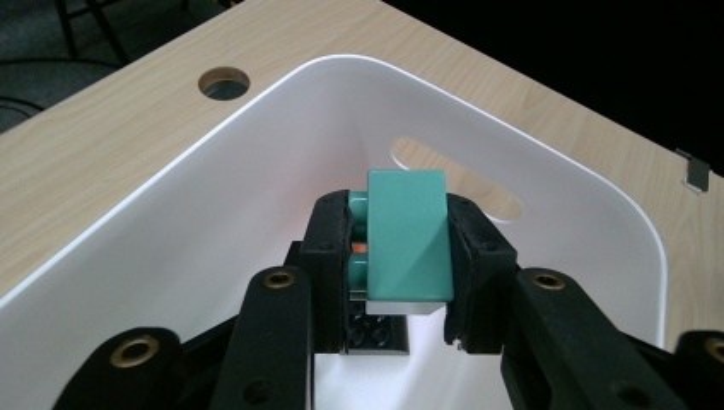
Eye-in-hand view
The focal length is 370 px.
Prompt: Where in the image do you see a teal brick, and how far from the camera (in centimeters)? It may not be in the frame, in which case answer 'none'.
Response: (407, 240), 9.4 cm

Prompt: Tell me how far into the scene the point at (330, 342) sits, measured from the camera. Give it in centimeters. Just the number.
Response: 7.9

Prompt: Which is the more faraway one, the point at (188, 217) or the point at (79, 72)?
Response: point at (79, 72)

